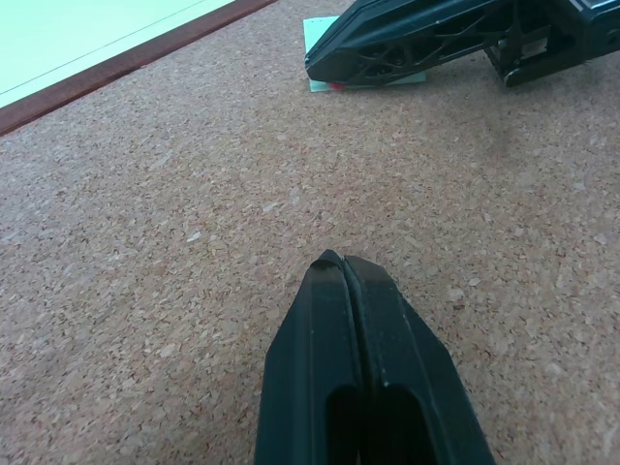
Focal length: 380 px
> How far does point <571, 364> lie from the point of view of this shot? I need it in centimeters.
8.7
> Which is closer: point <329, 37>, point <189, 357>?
point <189, 357>
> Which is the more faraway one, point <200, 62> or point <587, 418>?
point <200, 62>
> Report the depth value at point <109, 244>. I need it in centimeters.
11.7
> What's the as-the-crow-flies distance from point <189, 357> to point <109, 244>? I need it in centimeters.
4.8
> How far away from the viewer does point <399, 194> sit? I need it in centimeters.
12.3
